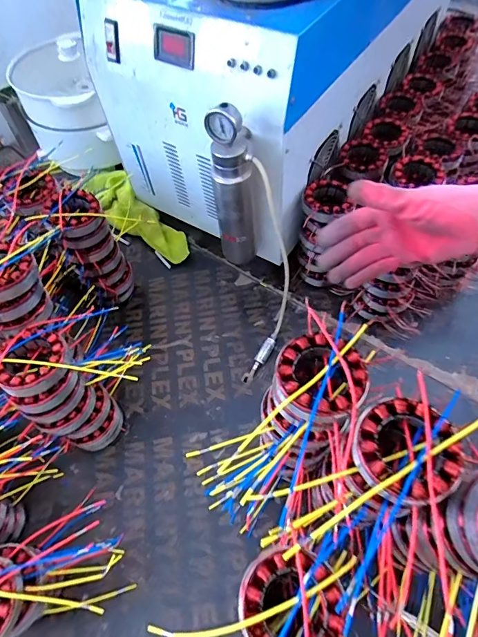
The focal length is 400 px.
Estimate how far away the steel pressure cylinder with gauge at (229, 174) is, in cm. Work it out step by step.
Endpoints: (222, 103), (244, 264)
Physical span ≈ 24.7 cm
Span in pixels = √((244 − 222)² + (264 − 103)²) = 162 px
Distance from the camera = focal length × physical span / span in pixels = 400 × 24.7 / 162 = 61.0 cm
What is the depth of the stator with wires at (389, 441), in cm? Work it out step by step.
Endpoints: (352, 454), (464, 454)
Physical span ≈ 9.6 cm
Span in pixels = 464 − 352 = 112 px
Distance from the camera = focal length × physical span / span in pixels = 400 × 9.6 / 112 = 34.3 cm
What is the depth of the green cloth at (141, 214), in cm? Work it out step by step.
Endpoints: (94, 174), (180, 264)
Physical span ≈ 26.4 cm
Span in pixels = √((180 − 94)² + (264 − 174)²) = 124 px
Distance from the camera = focal length × physical span / span in pixels = 400 × 26.4 / 124 = 85.2 cm
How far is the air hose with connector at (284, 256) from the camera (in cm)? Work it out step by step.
Endpoints: (254, 156), (249, 382)
Physical span ≈ 35.4 cm
Span in pixels = √((254 − 249)² + (382 − 156)²) = 226 px
Distance from the camera = focal length × physical span / span in pixels = 400 × 35.4 / 226 = 62.7 cm
